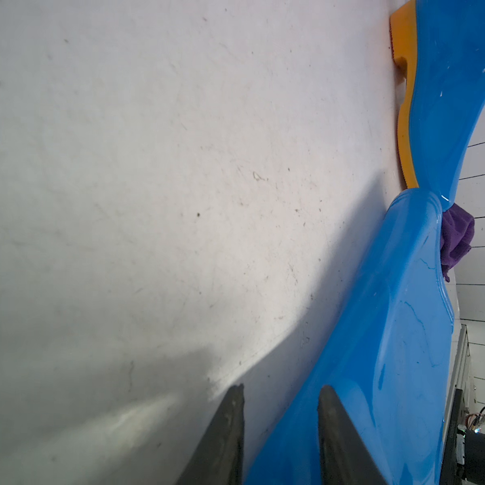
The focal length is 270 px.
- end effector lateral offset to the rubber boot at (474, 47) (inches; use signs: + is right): 8.2
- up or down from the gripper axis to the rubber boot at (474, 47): up
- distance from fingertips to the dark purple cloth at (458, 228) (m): 0.392
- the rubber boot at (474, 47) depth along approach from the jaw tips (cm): 26.8
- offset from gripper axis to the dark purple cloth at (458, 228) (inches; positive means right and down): 10.3, 2.6
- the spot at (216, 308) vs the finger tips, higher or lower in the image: higher
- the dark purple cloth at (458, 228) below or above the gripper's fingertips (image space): above
